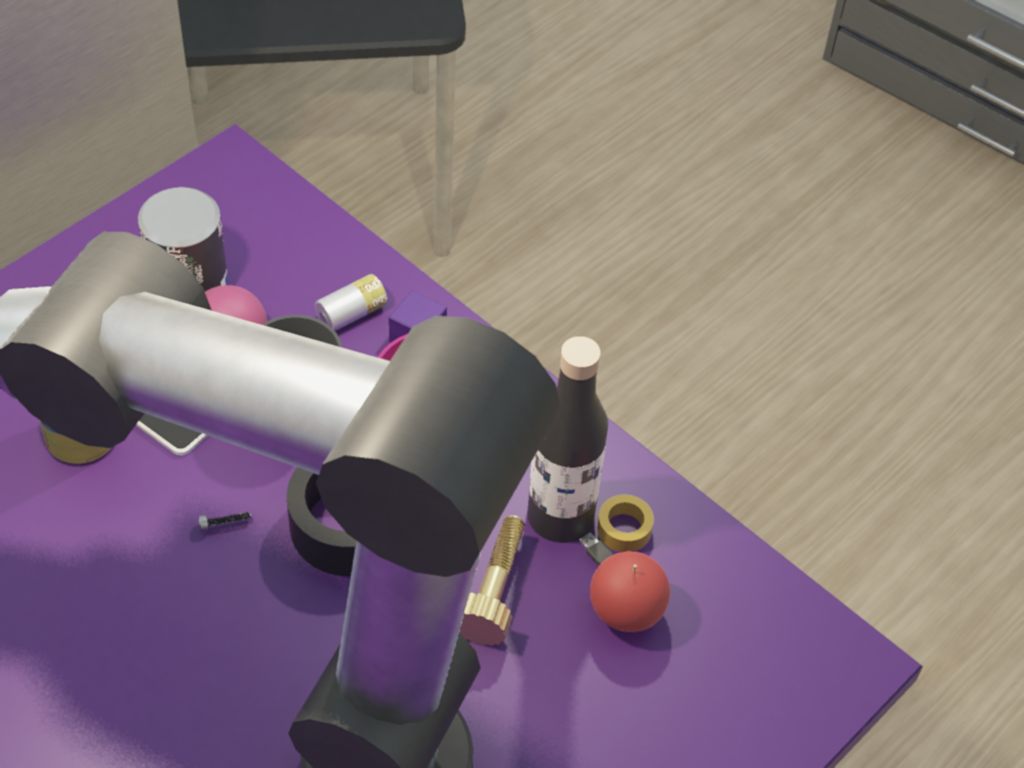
How far off is the bottle at [570, 451] from whoever took this picture, in m? 1.43 m.
Let me check the distance from the bolt at [220, 520] to the bottle at [570, 451]. Use m. 0.32 m.
Guess how far the plug at [596, 549] is from the lens. Use m. 1.53 m.
the camera and the bolt at [220, 520] more than 1 m apart? Yes.
If you measured straight from the plug at [596, 549] to the point at [164, 144] with a ruler, what would you get, in m? 0.72 m.
Depth of the point at [164, 144] from the viewer, in m? 1.92 m.
The point at [302, 325] from the point at [431, 672], distance, in m? 0.48 m.
What's the camera depth reading for the point at [302, 325], in m? 1.58 m.
